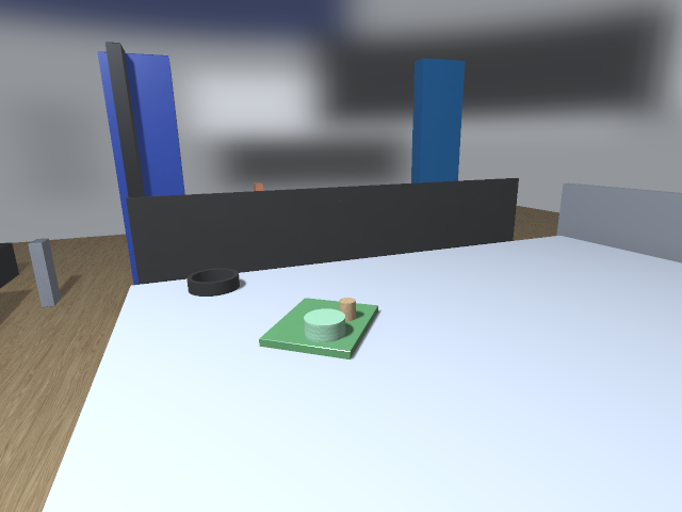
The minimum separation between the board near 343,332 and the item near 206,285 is 14.9 cm.
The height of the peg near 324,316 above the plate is 2.3 cm.
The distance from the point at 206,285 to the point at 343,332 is 29.9 cm.
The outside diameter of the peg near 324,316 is 5.4 cm.
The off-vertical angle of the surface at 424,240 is 0 degrees.
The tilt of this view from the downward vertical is 75 degrees.
